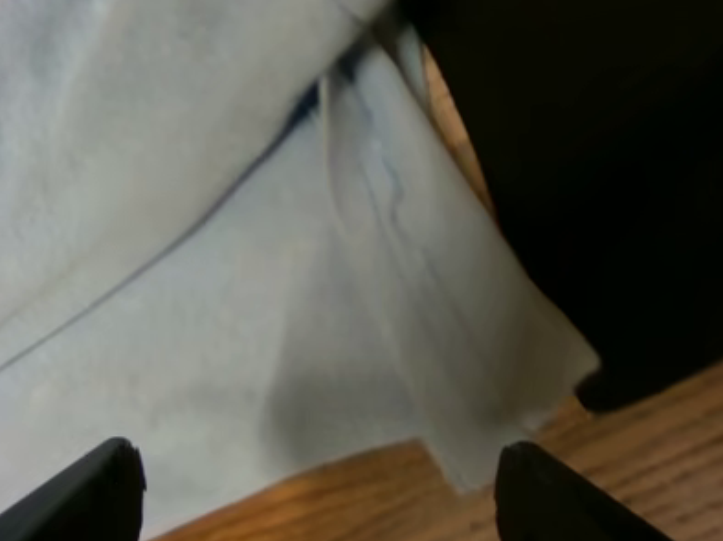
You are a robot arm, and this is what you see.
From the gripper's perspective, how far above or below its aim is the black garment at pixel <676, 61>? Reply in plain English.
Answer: In end-effector coordinates, the vertical delta from the gripper's pointing axis to the black garment at pixel <676, 61> is 57mm up.
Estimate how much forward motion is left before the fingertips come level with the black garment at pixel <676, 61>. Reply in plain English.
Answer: In the gripper's forward direction, the gap from the tips to the black garment at pixel <676, 61> measures 54mm.
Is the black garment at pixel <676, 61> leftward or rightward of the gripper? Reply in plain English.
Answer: Relative to my fingers, the black garment at pixel <676, 61> is on my right.
